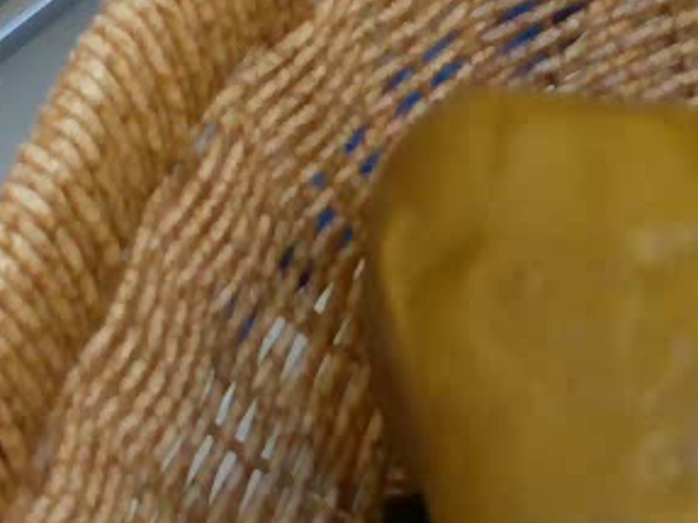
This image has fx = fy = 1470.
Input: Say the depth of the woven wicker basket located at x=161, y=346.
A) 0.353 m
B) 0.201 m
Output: B
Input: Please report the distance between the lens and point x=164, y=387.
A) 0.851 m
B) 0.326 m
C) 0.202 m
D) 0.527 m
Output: C
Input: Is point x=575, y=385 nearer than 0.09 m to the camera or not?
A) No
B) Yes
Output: A
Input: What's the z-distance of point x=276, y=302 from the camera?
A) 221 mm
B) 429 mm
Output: A
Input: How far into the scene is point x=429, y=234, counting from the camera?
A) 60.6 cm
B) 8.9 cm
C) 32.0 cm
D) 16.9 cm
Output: D
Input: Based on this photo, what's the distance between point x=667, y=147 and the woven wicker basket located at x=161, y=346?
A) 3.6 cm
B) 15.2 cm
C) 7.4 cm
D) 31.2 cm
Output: C
